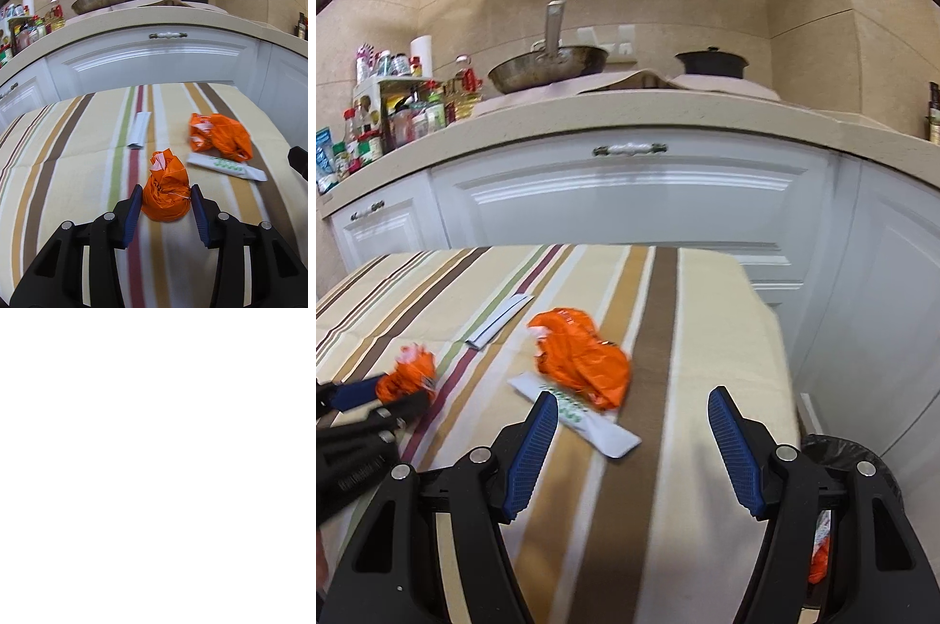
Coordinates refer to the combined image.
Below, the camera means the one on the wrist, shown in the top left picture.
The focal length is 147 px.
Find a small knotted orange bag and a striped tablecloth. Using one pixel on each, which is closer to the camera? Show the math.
Small knotted orange bag: pixel (167, 196), depth ~ 10.6 cm
Striped tablecloth: pixel (60, 165), depth ~ 16.8 cm
Depths: 10.6 < 16.8
Answer: small knotted orange bag
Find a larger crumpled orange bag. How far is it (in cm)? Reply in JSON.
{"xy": [224, 136], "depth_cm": 14.5}
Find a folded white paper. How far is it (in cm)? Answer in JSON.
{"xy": [140, 131], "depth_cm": 20.1}
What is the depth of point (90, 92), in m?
0.415
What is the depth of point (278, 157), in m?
0.167
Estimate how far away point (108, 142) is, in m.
0.196
